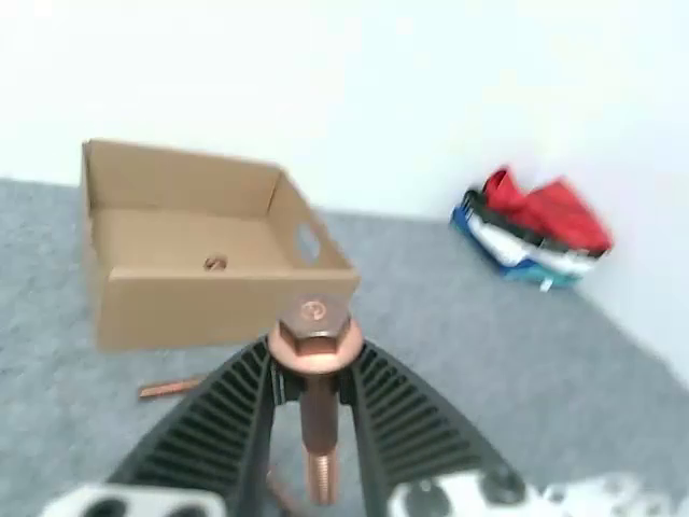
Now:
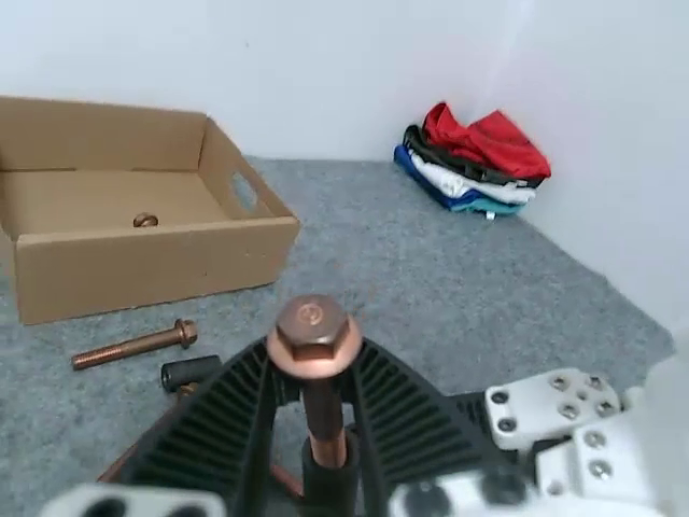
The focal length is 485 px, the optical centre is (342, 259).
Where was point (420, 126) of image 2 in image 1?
[479, 190]
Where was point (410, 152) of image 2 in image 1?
[468, 215]
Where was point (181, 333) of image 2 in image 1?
hidden
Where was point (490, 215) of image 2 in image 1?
[544, 287]
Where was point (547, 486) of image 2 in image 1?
out of view
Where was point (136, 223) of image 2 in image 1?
[206, 265]
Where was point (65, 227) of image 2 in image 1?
[144, 263]
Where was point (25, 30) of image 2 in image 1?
[131, 84]
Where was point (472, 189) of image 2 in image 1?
[527, 258]
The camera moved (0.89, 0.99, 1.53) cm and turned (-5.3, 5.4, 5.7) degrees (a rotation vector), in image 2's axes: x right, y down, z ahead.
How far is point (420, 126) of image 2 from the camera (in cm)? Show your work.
Same point in image 1: (479, 190)
Lens distortion: small
Without the rotation = (479, 190) rotated by (5.3, -5.4, -5.7) degrees = (423, 134)
Parallax in y = 134 − 126 = 8 px, too small to triangulate
Depth ≈ 73.0 cm
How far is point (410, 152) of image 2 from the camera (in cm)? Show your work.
Same point in image 1: (468, 215)
Lens distortion: small
Without the rotation = (468, 215) rotated by (5.3, -5.4, -5.7) degrees = (415, 161)
Parallax in y = 161 − 152 = 9 px, too small to triangulate
Depth ≈ 70.0 cm
